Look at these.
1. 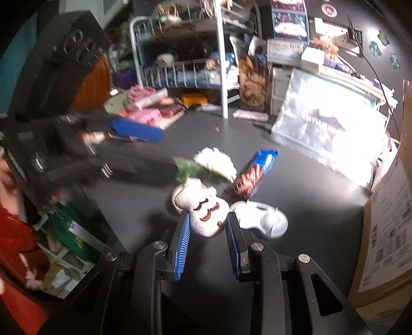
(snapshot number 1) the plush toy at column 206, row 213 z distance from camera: 110 millimetres
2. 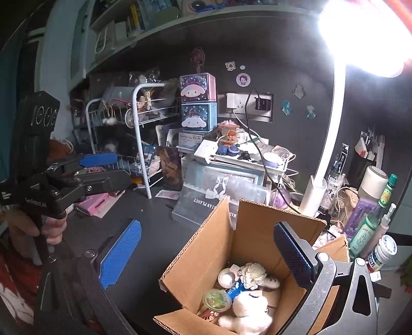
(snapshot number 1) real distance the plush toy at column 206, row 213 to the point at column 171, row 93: 453 millimetres
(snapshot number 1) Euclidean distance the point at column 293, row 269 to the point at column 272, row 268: 15 millimetres
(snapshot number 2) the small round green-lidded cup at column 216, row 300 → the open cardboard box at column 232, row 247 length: 106 millimetres
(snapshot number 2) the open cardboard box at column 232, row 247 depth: 272 millimetres
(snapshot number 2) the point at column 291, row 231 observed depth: 87 millimetres
